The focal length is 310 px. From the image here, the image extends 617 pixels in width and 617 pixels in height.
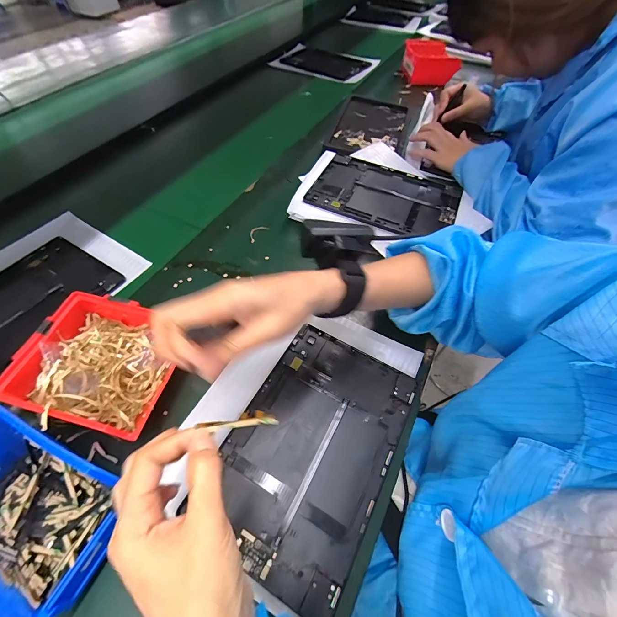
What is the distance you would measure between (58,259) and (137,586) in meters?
0.461

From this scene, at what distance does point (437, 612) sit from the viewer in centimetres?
19.5

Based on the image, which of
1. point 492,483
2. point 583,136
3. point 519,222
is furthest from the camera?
point 519,222

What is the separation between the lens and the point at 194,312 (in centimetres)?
20.9

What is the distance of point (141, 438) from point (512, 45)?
28.82 inches

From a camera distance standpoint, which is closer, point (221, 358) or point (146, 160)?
point (221, 358)

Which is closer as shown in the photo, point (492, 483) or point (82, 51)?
point (492, 483)

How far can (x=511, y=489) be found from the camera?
18.8 cm

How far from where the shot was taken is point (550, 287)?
23.6cm

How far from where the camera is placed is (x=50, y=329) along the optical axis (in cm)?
31.2

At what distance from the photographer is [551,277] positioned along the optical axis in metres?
0.238

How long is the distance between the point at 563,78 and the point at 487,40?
0.138 meters

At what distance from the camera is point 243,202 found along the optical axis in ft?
1.721

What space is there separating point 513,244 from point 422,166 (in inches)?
15.45

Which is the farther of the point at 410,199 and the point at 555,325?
the point at 410,199

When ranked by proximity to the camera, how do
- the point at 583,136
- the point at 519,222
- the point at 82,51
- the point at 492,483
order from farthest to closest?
1. the point at 82,51
2. the point at 519,222
3. the point at 583,136
4. the point at 492,483

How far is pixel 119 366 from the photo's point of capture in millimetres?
322

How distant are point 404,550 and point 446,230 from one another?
0.288m

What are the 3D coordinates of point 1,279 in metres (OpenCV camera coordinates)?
(-0.432, -0.041, 0.432)

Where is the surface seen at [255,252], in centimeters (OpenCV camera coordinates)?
(-8.1, -8.4, 46.7)

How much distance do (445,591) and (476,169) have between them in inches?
23.32

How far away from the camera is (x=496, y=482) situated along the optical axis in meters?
0.198

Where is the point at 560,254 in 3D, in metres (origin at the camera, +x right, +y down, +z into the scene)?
(0.205, -0.044, 0.251)
